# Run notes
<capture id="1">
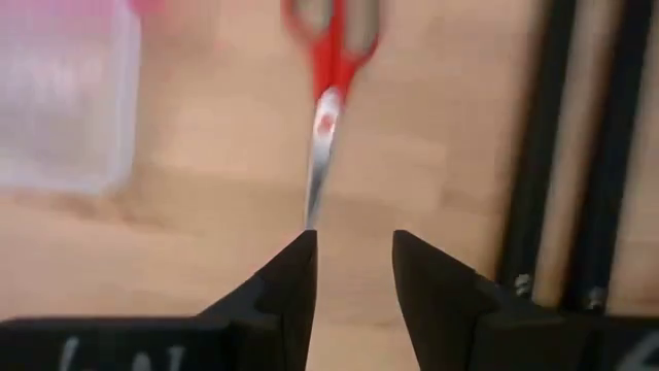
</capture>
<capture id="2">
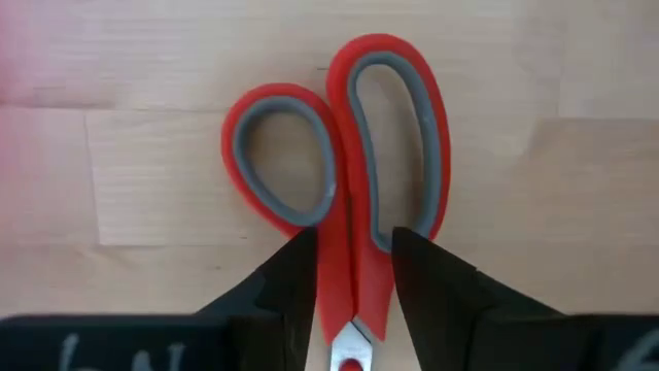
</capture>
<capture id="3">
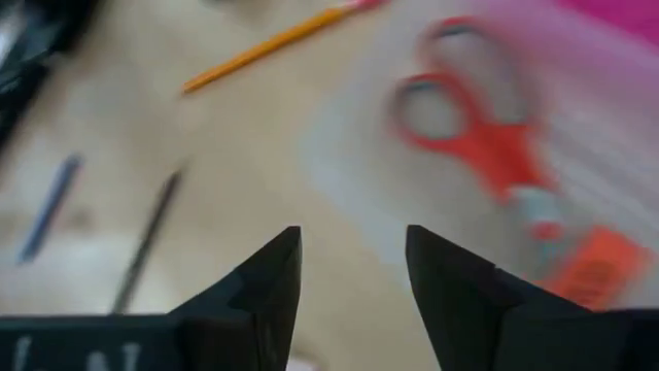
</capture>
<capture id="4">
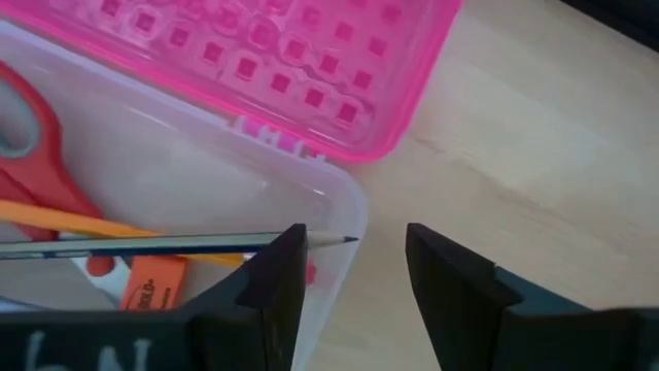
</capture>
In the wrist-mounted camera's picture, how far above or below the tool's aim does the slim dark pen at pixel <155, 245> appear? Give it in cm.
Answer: down: 1.2
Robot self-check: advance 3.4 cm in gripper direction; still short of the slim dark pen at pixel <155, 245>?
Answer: No
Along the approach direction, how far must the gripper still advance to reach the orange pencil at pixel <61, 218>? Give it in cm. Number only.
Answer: 1.8
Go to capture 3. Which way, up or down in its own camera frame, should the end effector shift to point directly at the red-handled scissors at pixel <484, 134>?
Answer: up
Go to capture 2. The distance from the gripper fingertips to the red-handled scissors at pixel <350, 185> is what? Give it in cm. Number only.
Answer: 2.2
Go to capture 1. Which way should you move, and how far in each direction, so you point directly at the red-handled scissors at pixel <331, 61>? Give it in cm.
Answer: left: 0.7, then up: 5.5
